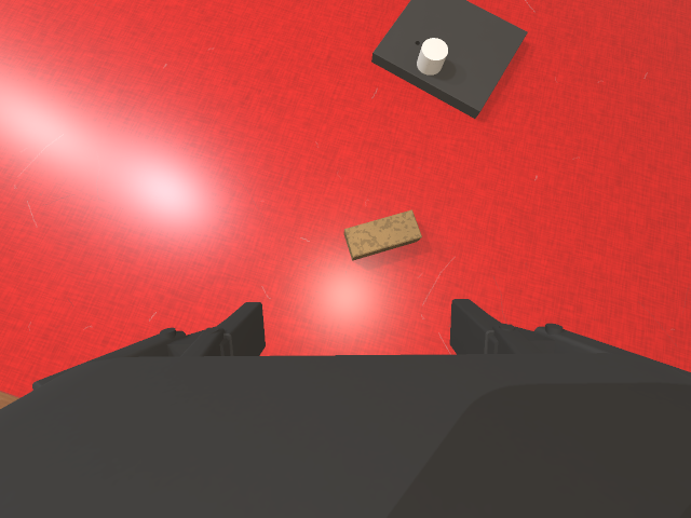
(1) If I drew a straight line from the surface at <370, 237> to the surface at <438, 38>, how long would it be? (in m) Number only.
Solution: 0.200
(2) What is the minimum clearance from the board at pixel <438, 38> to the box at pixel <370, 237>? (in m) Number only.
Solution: 0.112
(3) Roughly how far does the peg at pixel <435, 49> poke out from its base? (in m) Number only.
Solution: 0.014
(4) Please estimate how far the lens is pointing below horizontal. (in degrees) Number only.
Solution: 79
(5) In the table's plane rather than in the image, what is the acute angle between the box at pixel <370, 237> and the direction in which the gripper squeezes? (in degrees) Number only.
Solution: 16
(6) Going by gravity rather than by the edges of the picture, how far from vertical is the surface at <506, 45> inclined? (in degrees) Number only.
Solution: 90
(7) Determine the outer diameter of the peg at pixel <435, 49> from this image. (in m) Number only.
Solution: 0.022
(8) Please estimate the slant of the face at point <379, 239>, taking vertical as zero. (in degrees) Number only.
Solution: 90
